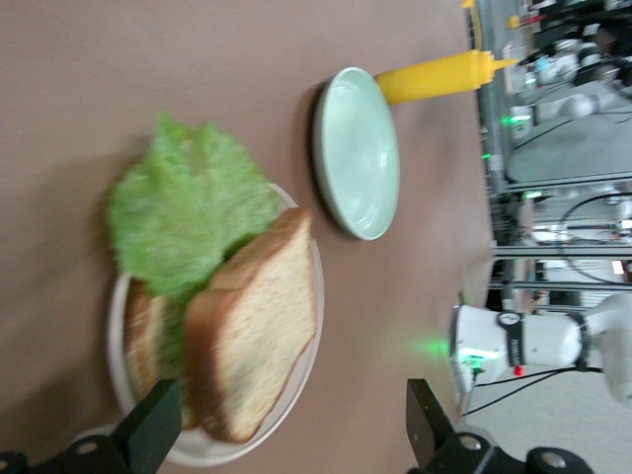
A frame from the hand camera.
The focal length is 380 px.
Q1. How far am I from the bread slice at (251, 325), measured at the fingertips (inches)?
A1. 2.6 inches

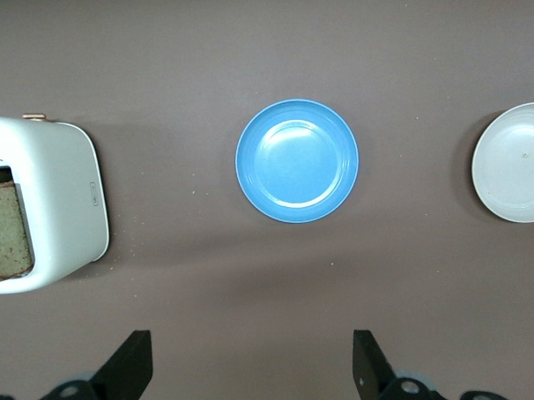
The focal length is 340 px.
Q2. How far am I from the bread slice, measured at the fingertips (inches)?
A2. 15.0 inches

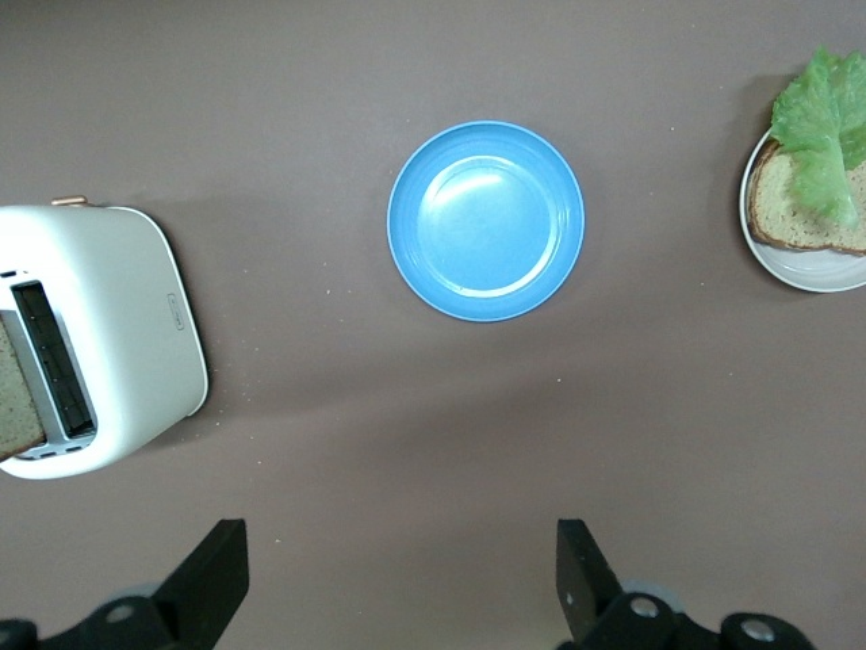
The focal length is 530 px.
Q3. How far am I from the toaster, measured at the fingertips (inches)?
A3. 14.5 inches

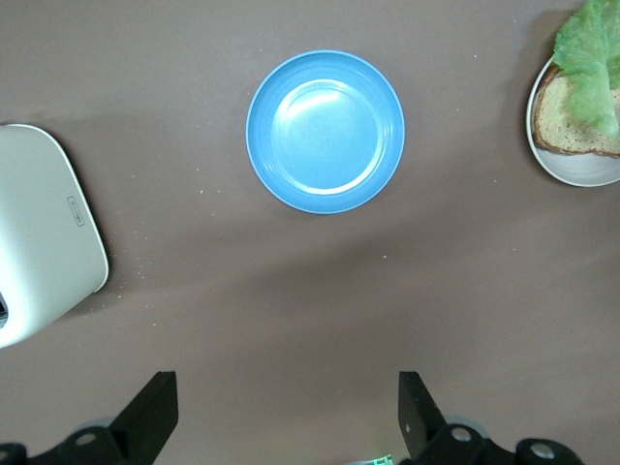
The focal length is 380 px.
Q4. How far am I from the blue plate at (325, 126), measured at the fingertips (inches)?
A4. 14.9 inches

